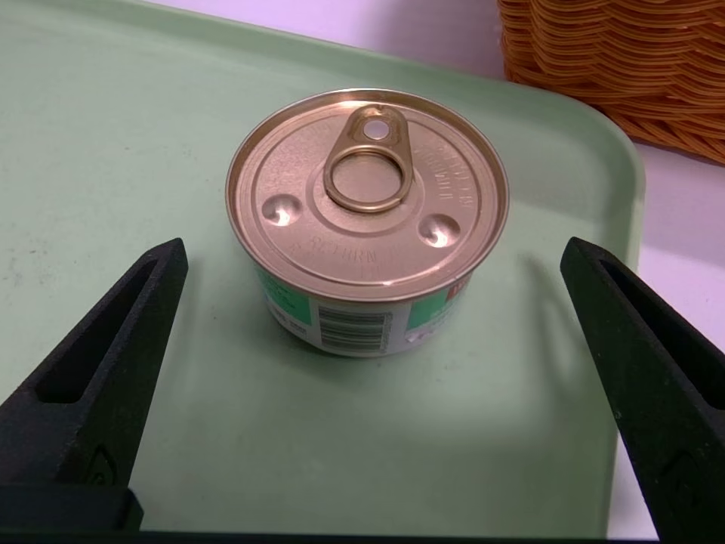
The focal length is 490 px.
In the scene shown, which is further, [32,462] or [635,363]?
[635,363]

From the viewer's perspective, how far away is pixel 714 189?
17.3cm

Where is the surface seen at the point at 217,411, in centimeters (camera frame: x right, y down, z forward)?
(-3.8, 3.6, 12.5)

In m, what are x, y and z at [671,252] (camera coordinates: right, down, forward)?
(0.096, -0.006, 0.159)

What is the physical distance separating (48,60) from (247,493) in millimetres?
202

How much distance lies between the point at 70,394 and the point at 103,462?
0.53 inches

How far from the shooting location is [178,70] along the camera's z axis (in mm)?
201

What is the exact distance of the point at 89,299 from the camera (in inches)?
5.56

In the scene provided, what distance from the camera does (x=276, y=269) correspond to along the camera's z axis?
10.6 centimetres

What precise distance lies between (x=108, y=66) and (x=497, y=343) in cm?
19.2

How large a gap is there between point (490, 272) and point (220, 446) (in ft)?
0.30

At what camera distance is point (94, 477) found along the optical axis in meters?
0.07

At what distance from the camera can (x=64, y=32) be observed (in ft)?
0.70

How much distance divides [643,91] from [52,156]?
20.3cm

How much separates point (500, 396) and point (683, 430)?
0.180ft

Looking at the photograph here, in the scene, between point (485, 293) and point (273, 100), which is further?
point (273, 100)

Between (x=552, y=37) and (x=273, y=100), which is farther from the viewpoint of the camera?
(x=273, y=100)

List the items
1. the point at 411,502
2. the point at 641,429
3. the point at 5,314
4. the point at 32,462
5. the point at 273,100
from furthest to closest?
1. the point at 273,100
2. the point at 5,314
3. the point at 411,502
4. the point at 641,429
5. the point at 32,462

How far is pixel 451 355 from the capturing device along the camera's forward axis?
13.6cm

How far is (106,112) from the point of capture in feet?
0.61

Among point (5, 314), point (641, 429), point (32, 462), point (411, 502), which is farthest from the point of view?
point (5, 314)

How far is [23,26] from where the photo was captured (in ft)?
0.71

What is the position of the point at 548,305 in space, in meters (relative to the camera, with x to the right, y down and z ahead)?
(0.054, 0.010, 0.146)
